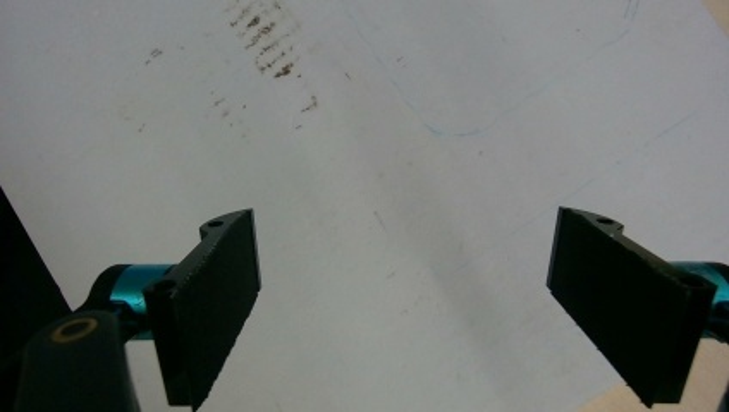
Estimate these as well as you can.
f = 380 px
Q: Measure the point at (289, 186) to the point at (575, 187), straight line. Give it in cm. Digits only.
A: 20.2
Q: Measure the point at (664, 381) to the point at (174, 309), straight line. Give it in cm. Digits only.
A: 8.8
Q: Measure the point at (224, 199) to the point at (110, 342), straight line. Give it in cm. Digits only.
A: 23.5
